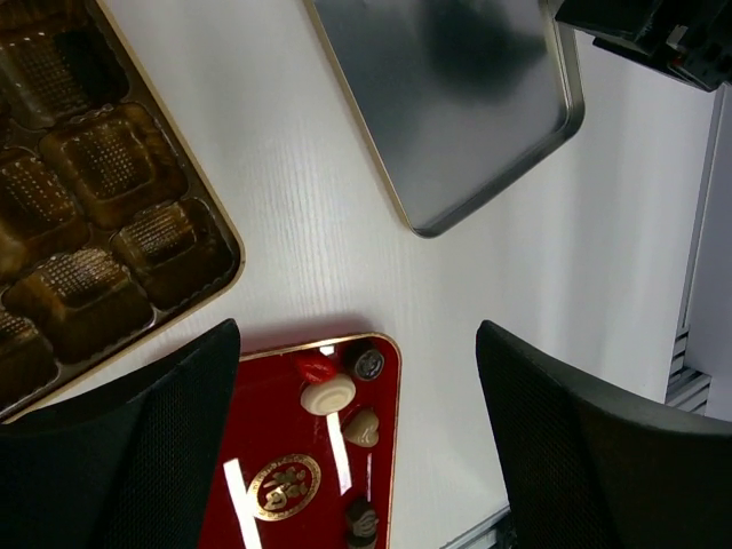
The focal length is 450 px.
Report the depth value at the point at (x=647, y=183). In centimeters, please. 44.2 centimeters.
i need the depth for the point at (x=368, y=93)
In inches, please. 10.8 inches.
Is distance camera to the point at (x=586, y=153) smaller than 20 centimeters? No.
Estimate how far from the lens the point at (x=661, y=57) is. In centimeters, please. 25.8 centimeters.
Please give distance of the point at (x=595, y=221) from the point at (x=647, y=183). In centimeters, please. 8.2 centimeters.
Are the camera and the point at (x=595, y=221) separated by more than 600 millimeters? No.
